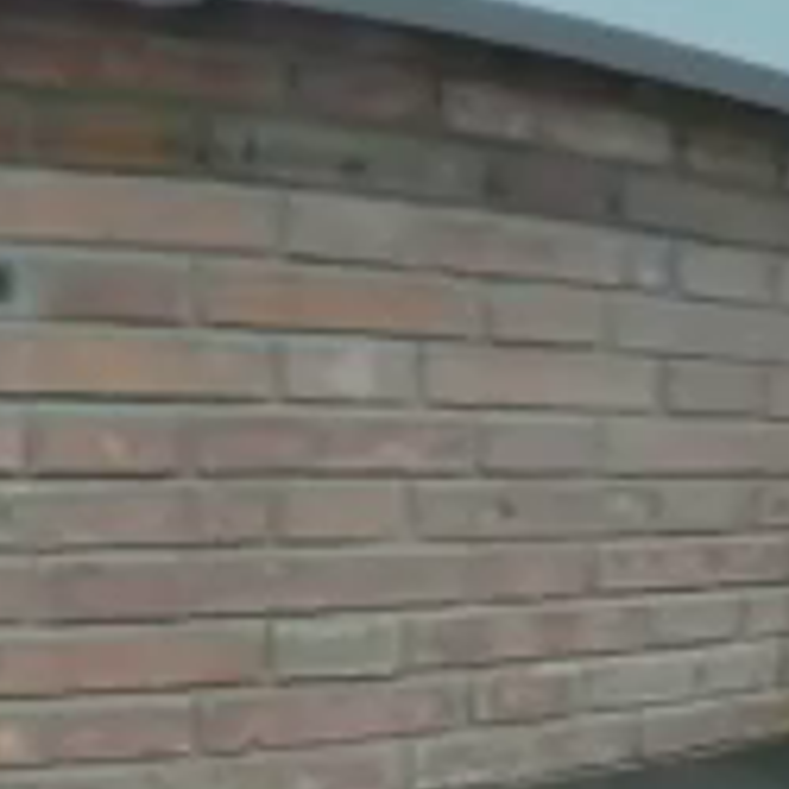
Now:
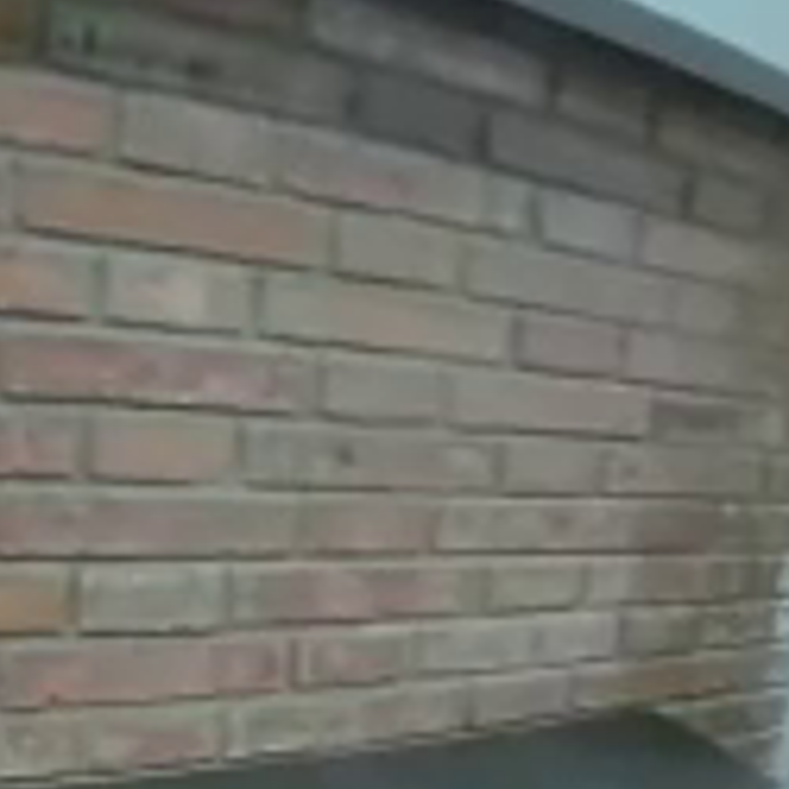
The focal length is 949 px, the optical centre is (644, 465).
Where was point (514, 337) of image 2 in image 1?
[661, 386]
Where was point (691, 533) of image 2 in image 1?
out of view
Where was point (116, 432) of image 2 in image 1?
[300, 499]
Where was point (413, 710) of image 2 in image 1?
[584, 742]
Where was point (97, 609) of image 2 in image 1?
[290, 659]
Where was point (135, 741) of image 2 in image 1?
[327, 778]
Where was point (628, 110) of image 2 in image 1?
[754, 159]
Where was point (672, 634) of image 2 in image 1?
out of view
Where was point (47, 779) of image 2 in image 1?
out of view
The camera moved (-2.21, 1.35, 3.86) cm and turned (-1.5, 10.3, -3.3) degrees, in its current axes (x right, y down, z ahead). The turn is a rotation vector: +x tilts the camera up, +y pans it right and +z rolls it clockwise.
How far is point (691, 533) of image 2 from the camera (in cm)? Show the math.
Same point in image 1: out of view, so can't triangulate
Depth ≈ 103.6 cm
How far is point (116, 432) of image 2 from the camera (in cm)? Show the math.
Same point in image 1: (300, 499)
Lens distortion: too large to triangulate
Depth ≈ 65.0 cm
